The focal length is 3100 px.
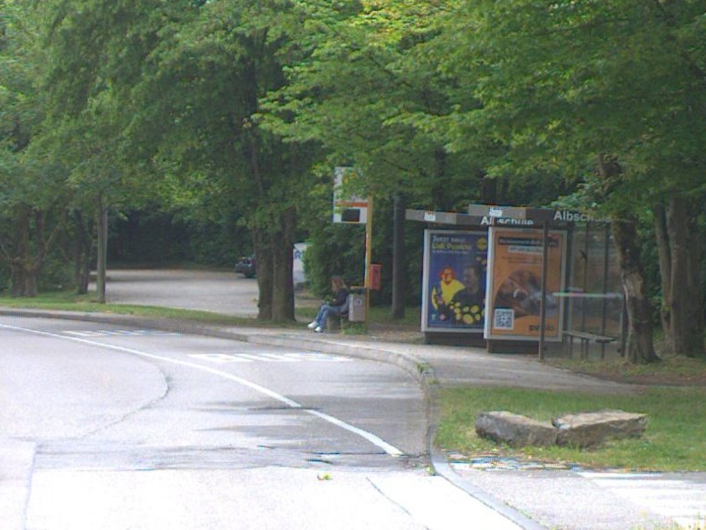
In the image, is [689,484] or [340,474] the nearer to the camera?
[689,484]

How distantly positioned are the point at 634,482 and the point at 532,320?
30.4 metres

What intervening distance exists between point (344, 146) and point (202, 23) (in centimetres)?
435

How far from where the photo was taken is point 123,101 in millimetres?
78528

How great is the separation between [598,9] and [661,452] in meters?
12.6

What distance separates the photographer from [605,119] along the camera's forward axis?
117 ft

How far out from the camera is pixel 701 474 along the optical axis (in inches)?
905

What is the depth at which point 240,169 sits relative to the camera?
7623cm

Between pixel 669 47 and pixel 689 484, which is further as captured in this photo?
pixel 669 47

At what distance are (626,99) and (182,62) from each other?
39496 millimetres

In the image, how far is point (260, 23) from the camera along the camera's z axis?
68.7 meters

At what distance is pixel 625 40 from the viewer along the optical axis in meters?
35.4

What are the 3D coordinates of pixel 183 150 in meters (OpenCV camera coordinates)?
(-4.27, -2.84, 77.74)

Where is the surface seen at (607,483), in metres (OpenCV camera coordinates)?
(1.76, 1.50, 21.39)

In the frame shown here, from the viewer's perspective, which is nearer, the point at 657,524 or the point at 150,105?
the point at 657,524

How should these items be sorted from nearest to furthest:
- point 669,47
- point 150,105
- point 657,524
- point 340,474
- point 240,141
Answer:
point 657,524 < point 340,474 < point 669,47 < point 150,105 < point 240,141

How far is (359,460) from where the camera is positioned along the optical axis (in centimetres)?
2446

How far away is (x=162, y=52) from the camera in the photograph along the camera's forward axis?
242 ft

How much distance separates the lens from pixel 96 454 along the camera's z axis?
81.3ft

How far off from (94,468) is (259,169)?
5036 centimetres

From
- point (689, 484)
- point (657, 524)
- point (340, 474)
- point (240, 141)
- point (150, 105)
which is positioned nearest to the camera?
point (657, 524)

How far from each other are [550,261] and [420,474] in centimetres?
2919

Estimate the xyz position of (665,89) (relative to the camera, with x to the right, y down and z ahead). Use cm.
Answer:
(364, -202, 3611)
